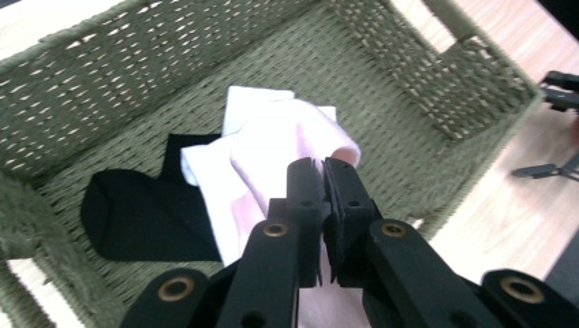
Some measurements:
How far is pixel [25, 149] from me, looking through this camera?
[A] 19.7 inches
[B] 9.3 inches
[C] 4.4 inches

[B]

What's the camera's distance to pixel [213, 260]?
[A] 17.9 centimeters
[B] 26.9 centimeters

[B]

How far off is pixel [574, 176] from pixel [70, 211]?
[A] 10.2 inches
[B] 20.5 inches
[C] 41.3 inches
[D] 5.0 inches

[B]

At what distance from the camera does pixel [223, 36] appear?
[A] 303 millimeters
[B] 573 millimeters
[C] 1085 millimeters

[A]

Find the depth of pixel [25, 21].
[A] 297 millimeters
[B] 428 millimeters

[A]

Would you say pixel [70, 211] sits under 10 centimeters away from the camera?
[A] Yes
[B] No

[B]

